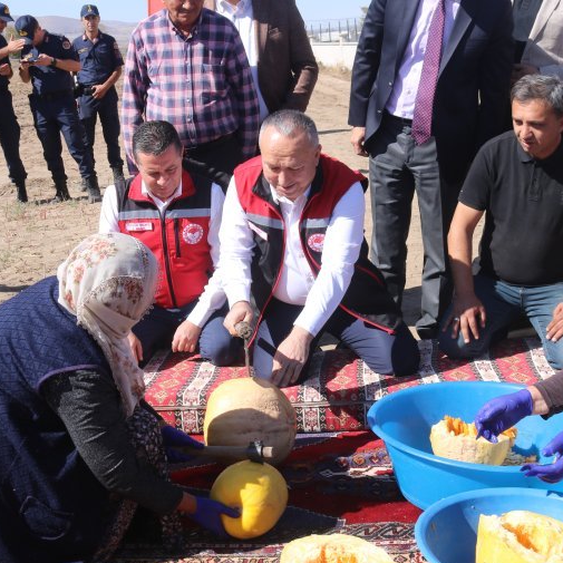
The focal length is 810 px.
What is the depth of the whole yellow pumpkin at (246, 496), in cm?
285.5
